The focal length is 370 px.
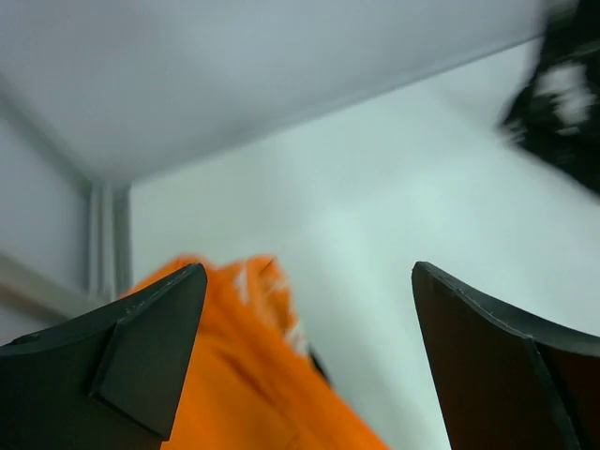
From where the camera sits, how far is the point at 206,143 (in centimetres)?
70.5

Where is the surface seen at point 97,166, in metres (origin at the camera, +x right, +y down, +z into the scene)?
(-0.385, -0.109, 0.672)

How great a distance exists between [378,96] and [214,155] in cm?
33.5

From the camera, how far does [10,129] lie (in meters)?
0.539

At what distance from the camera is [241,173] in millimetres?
646

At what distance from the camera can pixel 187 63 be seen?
1.925 ft

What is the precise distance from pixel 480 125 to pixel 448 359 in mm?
602

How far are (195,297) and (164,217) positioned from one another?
1.700ft

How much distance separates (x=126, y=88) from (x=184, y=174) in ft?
0.551

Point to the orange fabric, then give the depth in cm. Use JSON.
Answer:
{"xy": [234, 375], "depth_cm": 31.4}

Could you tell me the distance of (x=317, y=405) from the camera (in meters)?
0.291

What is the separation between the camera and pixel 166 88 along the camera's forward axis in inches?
23.88

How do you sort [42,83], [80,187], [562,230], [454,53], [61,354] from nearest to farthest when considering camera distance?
1. [61,354]
2. [562,230]
3. [42,83]
4. [80,187]
5. [454,53]

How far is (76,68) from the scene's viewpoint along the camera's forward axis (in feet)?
1.780

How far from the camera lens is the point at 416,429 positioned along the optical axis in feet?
1.253

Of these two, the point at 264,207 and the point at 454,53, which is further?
the point at 454,53

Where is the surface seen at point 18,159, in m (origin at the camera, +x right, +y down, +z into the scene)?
(-0.420, -0.096, 0.530)

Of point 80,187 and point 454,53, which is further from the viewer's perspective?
point 454,53
